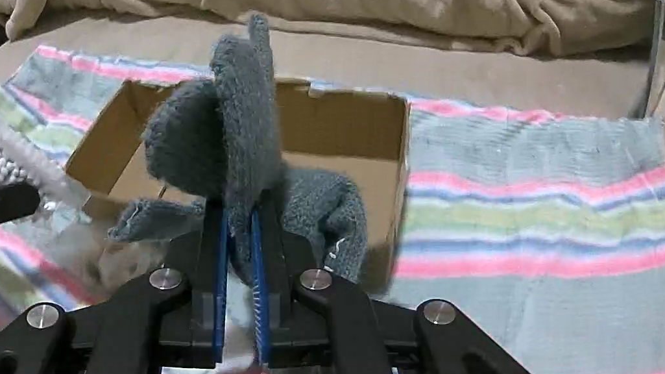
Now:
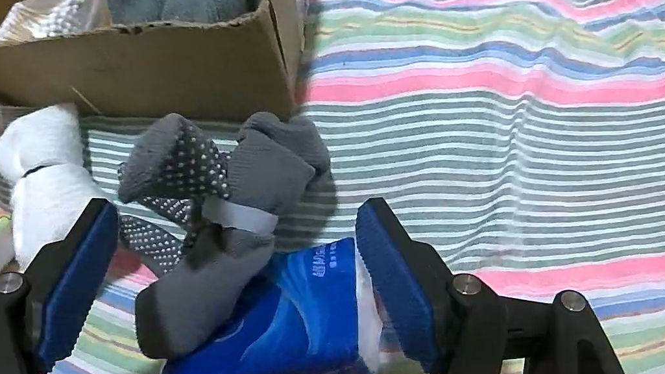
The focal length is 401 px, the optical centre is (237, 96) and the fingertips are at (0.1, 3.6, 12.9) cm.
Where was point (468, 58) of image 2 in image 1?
[505, 248]
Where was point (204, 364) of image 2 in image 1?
out of view
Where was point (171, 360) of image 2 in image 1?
out of view
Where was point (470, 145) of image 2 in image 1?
[495, 312]
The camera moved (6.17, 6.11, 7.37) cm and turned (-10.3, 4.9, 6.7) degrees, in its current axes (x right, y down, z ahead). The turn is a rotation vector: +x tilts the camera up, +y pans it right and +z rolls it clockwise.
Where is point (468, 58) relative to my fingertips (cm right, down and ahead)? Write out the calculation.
Match in image 1: (505, 248)
Lens distortion: too large to triangulate
Depth ≈ 16.9 cm
Right of the camera ≈ 11.1 cm
Down from the camera ≈ -1.8 cm
From the fingertips = (right, down, depth) - fingertips = (11.1, -1.8, 16.9) - (0.1, 3.6, 12.9) = (11.0, -5.4, 4.0) cm
Between the fingers? no
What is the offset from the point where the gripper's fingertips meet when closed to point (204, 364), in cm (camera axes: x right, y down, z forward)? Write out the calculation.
Match in image 1: out of view, so can't triangulate
Depth ≈ 11.0 cm
Right of the camera ≈ -1.1 cm
Down from the camera ≈ 8.8 cm
From the fingertips = (right, down, depth) - fingertips = (-1.1, 8.8, 11.0) - (0.1, 3.6, 12.9) = (-1.2, 5.2, -1.9) cm
Between the fingers? no
